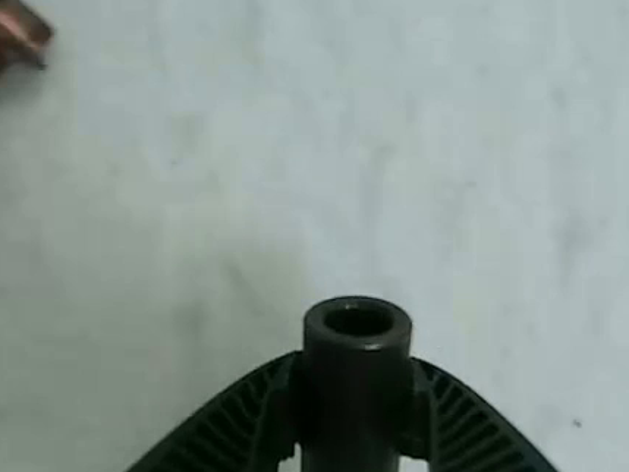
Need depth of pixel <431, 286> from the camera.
15.4 cm, roughly.

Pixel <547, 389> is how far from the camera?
Estimated at 15.1 cm.

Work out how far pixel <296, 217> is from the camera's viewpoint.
About 15.6 cm from the camera.

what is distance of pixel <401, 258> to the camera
15.5 cm, roughly.

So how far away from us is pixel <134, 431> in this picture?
Close to 15.0 cm.

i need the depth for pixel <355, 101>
Approximately 16.1 cm.

